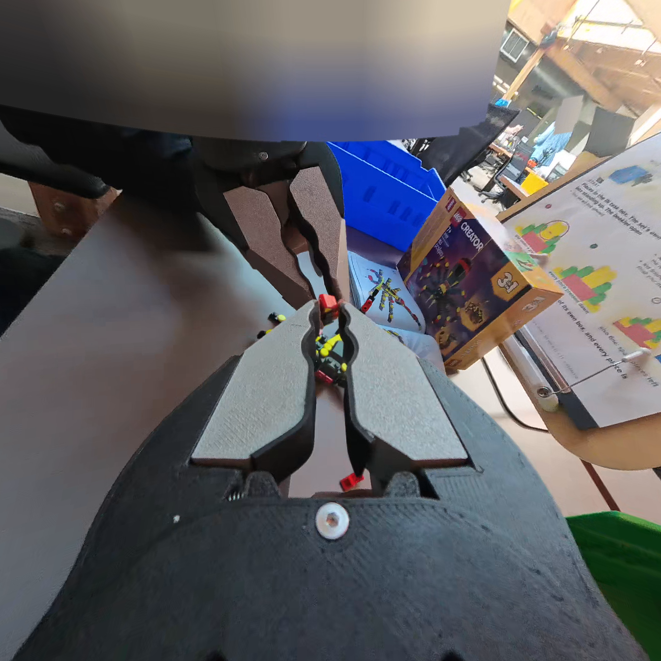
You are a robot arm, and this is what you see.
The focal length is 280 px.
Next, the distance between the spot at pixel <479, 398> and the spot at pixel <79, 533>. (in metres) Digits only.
0.375

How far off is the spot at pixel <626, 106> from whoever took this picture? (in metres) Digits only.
4.746

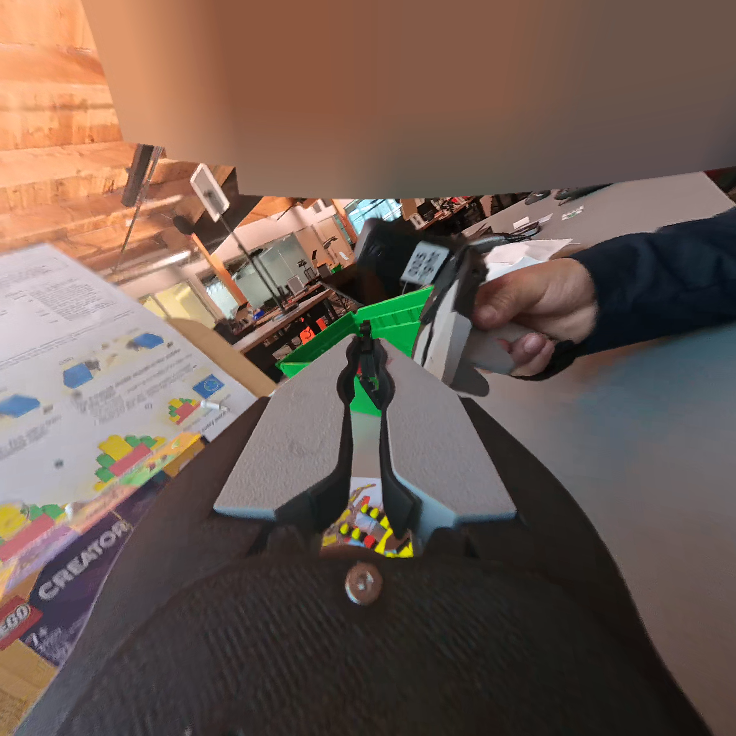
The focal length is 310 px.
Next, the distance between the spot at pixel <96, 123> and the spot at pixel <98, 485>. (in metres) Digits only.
5.033

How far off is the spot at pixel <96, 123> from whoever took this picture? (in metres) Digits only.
3.424

